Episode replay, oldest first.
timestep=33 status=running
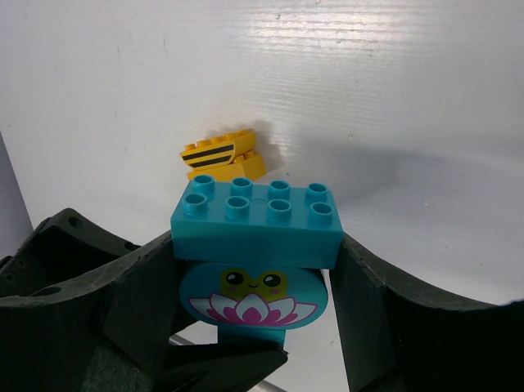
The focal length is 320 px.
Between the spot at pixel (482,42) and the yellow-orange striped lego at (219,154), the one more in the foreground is the spot at pixel (482,42).
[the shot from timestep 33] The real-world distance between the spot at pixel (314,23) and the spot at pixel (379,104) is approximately 0.072 m.
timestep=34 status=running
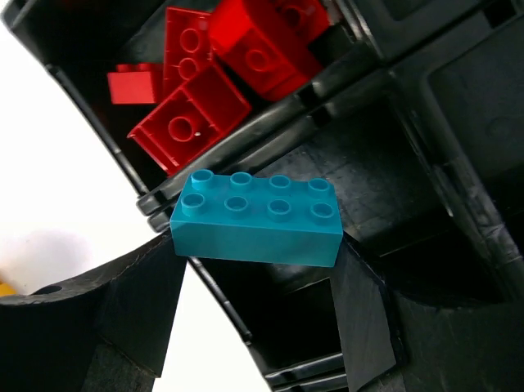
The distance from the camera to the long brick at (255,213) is 0.124 m.
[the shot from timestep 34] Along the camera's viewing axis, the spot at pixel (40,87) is 0.255 m out.
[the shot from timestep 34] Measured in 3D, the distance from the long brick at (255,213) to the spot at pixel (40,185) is 0.264 m.
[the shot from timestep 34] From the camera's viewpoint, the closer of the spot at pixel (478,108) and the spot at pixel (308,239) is the spot at pixel (308,239).
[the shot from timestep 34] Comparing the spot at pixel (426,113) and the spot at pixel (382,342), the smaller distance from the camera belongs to the spot at pixel (382,342).
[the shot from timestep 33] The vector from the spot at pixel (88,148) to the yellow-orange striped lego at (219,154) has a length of 0.233 m.
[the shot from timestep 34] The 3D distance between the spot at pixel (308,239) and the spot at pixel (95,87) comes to 0.178 m.
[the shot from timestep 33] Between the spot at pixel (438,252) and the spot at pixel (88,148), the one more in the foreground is the spot at pixel (438,252).
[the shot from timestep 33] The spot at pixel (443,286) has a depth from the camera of 0.247 m.
